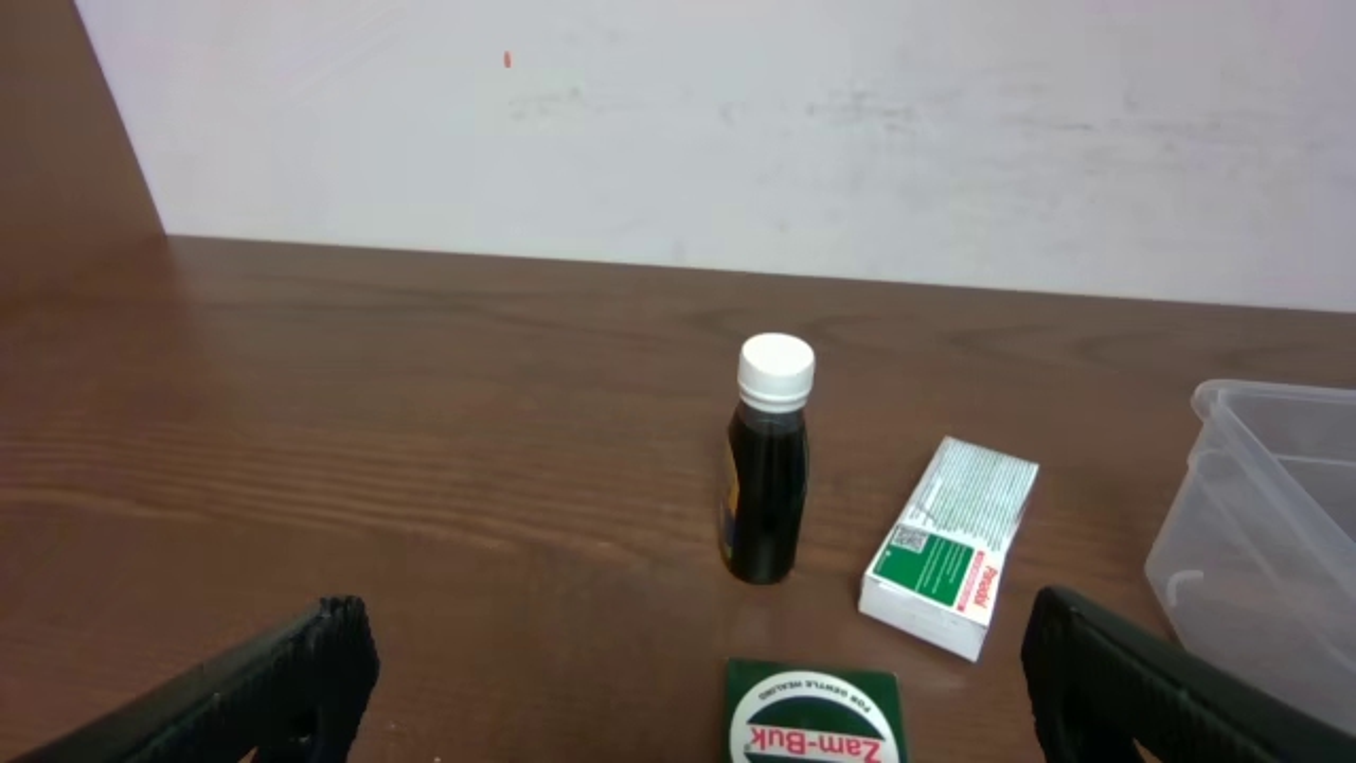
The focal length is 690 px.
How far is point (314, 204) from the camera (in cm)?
62.3
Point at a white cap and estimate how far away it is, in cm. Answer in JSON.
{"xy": [774, 357], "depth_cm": 26.7}
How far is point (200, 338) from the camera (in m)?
0.492
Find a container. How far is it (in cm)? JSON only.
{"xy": [1251, 571], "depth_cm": 25.2}
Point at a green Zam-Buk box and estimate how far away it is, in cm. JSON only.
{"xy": [808, 713], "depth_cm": 23.6}
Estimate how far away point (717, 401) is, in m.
0.441
